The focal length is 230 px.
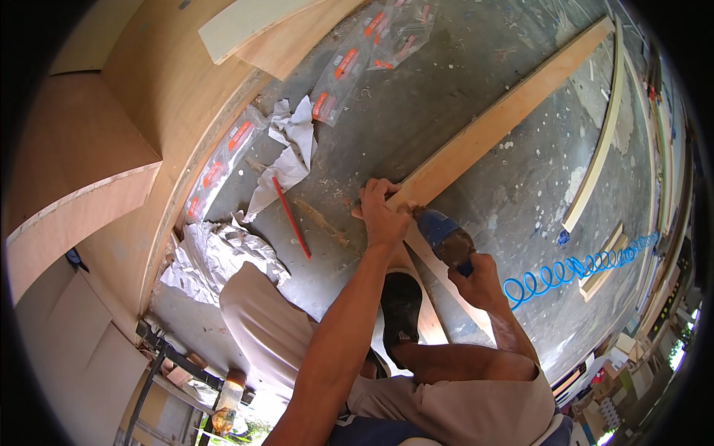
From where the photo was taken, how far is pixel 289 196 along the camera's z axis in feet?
1.486

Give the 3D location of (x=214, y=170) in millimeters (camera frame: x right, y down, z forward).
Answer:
(-308, -140, 406)

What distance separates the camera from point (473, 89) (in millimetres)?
369

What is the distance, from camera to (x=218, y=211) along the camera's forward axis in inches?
18.05

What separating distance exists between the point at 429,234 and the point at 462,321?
0.462 meters

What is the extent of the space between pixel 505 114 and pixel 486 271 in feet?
1.061

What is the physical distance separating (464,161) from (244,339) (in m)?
0.508

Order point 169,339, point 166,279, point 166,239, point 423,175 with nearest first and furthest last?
point 423,175 < point 166,239 < point 166,279 < point 169,339

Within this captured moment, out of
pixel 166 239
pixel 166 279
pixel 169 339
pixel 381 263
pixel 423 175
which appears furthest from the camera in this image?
pixel 169 339

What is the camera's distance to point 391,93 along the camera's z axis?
0.377 m

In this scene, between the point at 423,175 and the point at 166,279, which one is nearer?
the point at 423,175

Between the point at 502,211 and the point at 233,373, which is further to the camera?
the point at 233,373

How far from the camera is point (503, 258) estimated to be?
0.540 metres

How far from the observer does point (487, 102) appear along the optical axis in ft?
1.240

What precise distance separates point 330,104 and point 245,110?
0.173 meters

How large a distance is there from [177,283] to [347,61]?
29.02 inches

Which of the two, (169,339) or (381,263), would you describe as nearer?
(381,263)

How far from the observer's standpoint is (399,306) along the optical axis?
0.496 metres

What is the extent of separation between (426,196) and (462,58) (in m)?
0.322

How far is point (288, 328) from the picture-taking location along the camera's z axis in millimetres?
326

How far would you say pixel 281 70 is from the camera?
285 mm

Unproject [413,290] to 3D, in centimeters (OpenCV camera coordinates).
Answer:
(12.7, 12.7, 51.4)

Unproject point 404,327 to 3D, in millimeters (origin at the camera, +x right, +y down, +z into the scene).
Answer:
(101, 203, 472)
